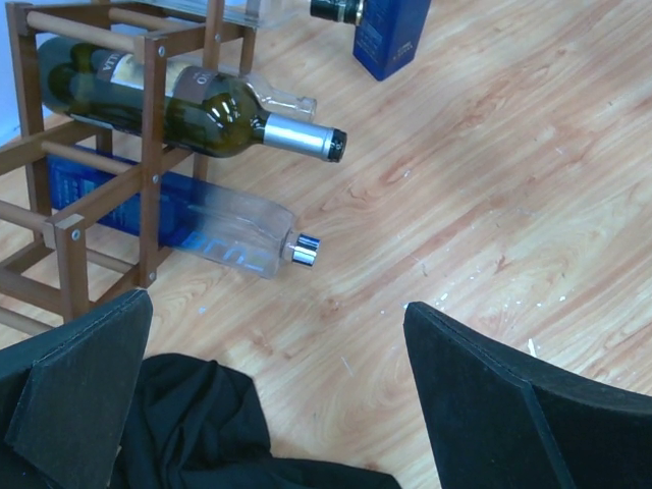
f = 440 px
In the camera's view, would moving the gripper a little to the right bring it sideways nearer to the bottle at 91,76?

no

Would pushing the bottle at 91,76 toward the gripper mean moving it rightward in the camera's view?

yes

